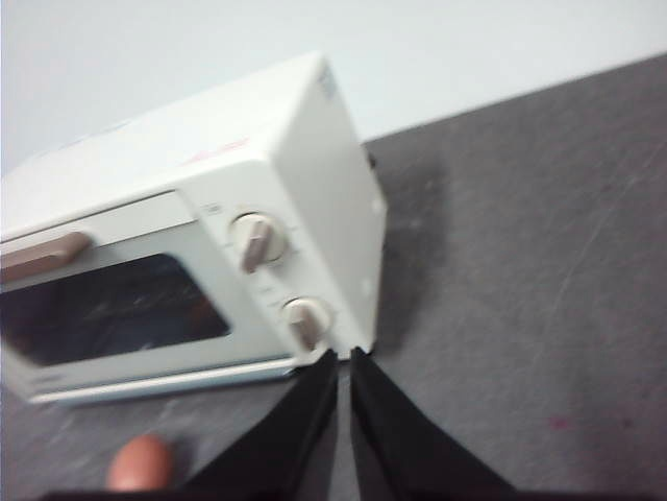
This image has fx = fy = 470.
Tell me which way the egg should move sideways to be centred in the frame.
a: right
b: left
a
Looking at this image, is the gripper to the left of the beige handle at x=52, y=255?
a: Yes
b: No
b
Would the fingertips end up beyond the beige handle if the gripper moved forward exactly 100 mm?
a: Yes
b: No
b
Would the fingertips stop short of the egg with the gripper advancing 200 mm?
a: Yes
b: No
b
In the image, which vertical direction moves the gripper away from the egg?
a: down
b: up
b
